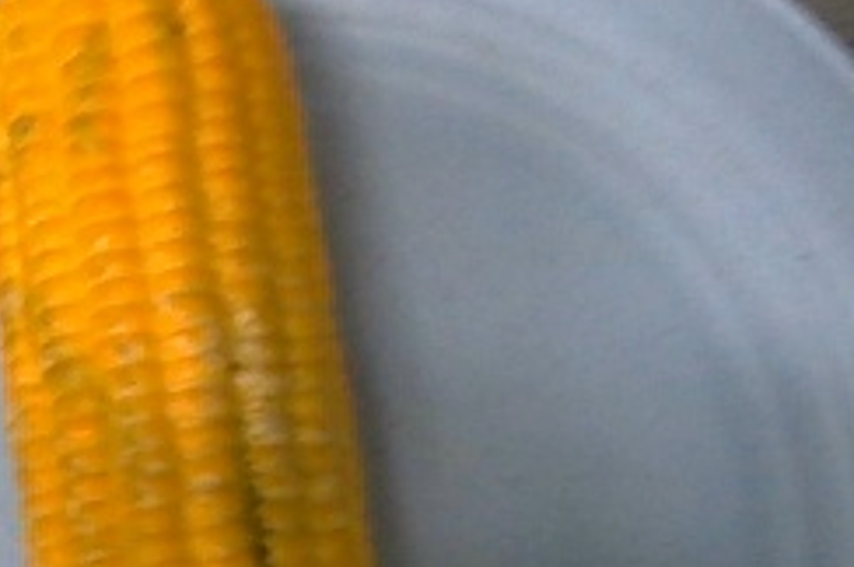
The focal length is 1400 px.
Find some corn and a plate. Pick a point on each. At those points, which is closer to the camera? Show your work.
Corn: at (183, 428), depth ≈ 17.6 cm
Plate: at (726, 561), depth ≈ 21.4 cm
Depths: 17.6 < 21.4
Closer: corn
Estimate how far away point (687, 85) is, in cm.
22.1
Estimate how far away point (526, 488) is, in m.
0.218
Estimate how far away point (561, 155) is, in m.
0.229
